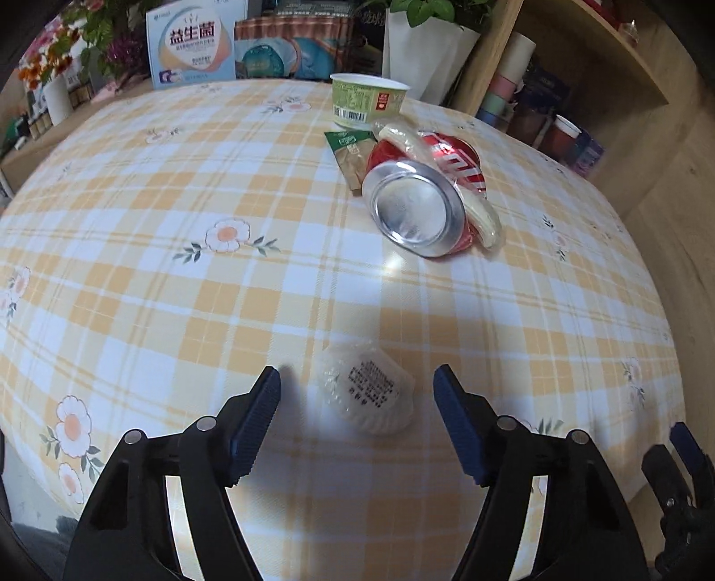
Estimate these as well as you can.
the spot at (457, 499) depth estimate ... 0.107 m
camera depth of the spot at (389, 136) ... 0.165 m
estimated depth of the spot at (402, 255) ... 0.179 m
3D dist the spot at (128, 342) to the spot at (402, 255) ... 0.181 m
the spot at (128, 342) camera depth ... 0.115 m
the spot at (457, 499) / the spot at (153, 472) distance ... 0.135 m
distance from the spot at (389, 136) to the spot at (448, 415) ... 0.171 m
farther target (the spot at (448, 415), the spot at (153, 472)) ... the spot at (448, 415)
